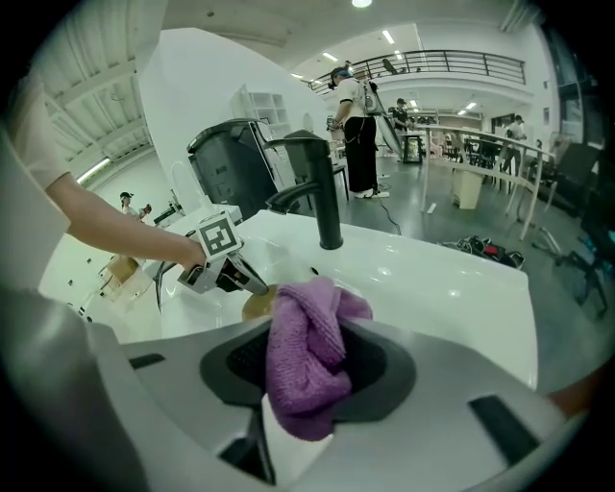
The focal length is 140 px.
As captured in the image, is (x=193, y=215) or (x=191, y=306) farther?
(x=193, y=215)

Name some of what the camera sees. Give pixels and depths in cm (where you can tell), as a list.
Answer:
- tap [323, 198]: 21.8 cm
- cloth [303, 384]

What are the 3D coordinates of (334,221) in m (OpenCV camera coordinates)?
(0.047, -0.037, 0.243)

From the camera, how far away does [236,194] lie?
1031 mm

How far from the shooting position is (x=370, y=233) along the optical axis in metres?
0.269

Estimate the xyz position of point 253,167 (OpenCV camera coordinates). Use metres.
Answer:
(-0.431, -0.597, 1.034)

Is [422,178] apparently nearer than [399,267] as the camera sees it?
No

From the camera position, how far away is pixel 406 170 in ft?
7.166

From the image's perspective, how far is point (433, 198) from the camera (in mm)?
1237

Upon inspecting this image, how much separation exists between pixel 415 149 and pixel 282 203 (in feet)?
13.833

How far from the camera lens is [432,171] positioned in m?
1.967

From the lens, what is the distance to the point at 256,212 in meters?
1.124

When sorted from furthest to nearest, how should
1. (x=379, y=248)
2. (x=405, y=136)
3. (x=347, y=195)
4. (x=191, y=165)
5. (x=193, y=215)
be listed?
(x=405, y=136)
(x=347, y=195)
(x=191, y=165)
(x=193, y=215)
(x=379, y=248)

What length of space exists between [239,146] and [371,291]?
121.4 cm

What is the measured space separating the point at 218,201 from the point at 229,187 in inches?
9.25

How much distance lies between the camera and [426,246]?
205 mm

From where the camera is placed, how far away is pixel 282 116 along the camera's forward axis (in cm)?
210.0

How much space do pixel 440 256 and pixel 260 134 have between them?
55.52 inches
